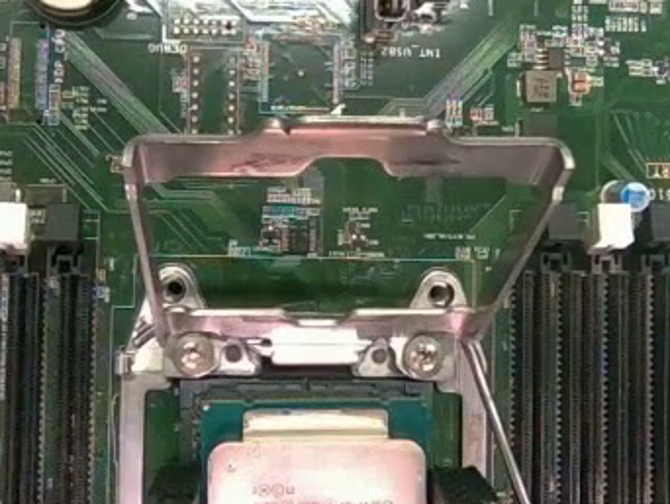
How far off is pixel column 67, row 163 from whoever took this picture? Reply in plain English.
Answer: The depth of pixel column 67, row 163 is 6.2 inches.
How far is pixel column 67, row 163 located from pixel column 159, row 100? Reply in plain English.
Answer: distance from pixel column 67, row 163 to pixel column 159, row 100 is roughly 0.9 inches
Give the depth of pixel column 83, row 367 relative to the camera. Reply in plain English.
Answer: The z-distance from the camera to pixel column 83, row 367 is 6.2 inches.
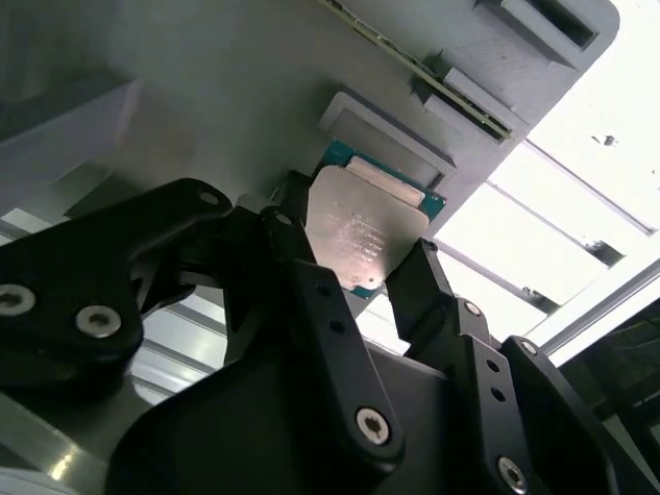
How far off is pixel column 118, row 93 from whoever took this picture? Reply in plain English.
Answer: The depth of pixel column 118, row 93 is 6.1 inches.
How far is pixel column 203, row 168 located from pixel column 90, row 296? Reply in plain English.
Answer: distance from pixel column 203, row 168 to pixel column 90, row 296 is roughly 5.0 inches
Give the depth of pixel column 339, row 166 relative to the camera. Reply in plain English.
Answer: The z-distance from the camera to pixel column 339, row 166 is 5.2 inches.
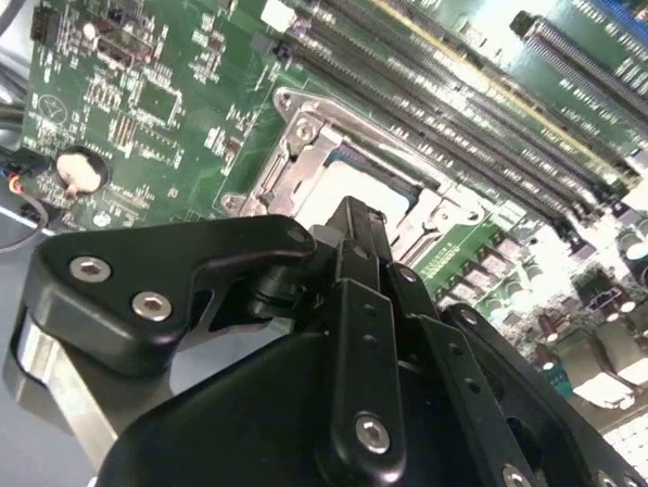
How far off is pixel column 540, row 283 from whoever took this picture? Reply in plain English.
Answer: The depth of pixel column 540, row 283 is 7.8 inches.
How far is pixel column 128, row 177 located from pixel column 461, row 52? Reply in plain English.
Answer: distance from pixel column 128, row 177 to pixel column 461, row 52 is roughly 6.1 inches
Give the depth of pixel column 623, row 282 relative to the camera. Reply in plain English.
Answer: The z-distance from the camera to pixel column 623, row 282 is 8.0 inches.
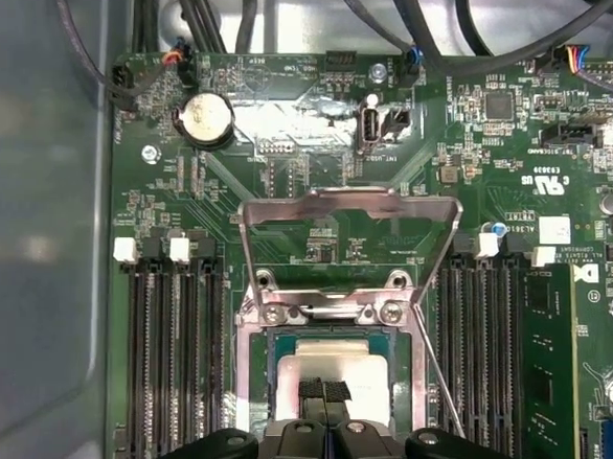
How far off is pixel column 137, row 330 from whoever took this picture? Reply in plain English.
Answer: The depth of pixel column 137, row 330 is 6.5 inches.
How far is pixel column 54, row 316 located from pixel column 182, row 92? Reply in plain English.
Answer: distance from pixel column 54, row 316 to pixel column 182, row 92 is roughly 4.0 inches
Give the depth of pixel column 54, row 316 relative to the camera. Reply in plain English.
Answer: The z-distance from the camera to pixel column 54, row 316 is 5.3 inches.
